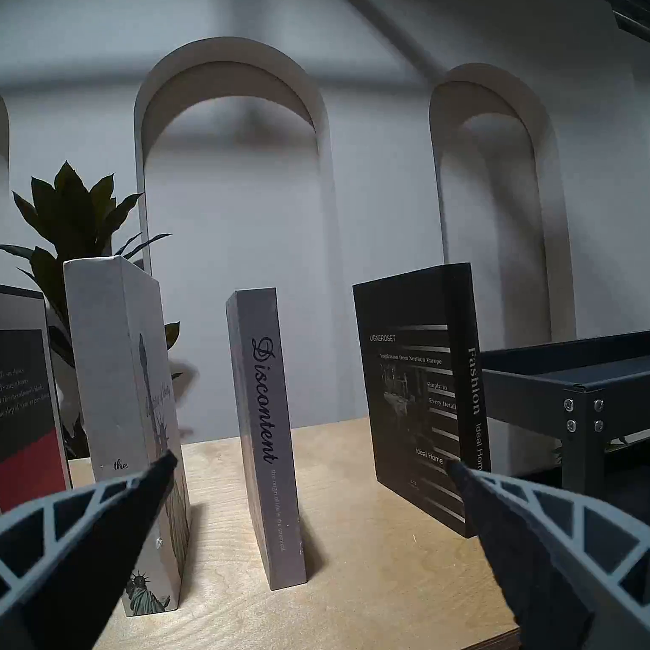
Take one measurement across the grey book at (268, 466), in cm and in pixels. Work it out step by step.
Real size ≈ 23.8 cm
Edge pixels: (250, 290), (282, 588)
Size in pixels = √((282 − 250)² + (588 − 290)²) = 300 px
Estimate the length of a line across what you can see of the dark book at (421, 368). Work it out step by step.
Real size ≈ 24.6 cm
Edge pixels: (411, 272), (438, 519)
Size in pixels = √((438 − 411)² + (519 − 272)²) = 248 px
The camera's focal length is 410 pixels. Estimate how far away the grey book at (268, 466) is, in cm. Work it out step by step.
Depth = focal length × real size ÷ size in pixels = 410 × 23.8 ÷ 300 = 32.5 cm
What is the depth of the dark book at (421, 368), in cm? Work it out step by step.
Depth = focal length × real size ÷ size in pixels = 410 × 24.6 ÷ 248 = 40.7 cm
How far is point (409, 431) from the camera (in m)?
0.432
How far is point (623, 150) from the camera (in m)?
2.145
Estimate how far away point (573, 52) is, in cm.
203.7
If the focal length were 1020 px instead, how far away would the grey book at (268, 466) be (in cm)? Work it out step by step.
Depth = focal length × real size ÷ size in pixels = 1020 × 23.8 ÷ 300 = 80.9 cm
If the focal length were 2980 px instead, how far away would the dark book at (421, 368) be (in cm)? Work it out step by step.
Depth = focal length × real size ÷ size in pixels = 2980 × 24.6 ÷ 248 = 295.6 cm
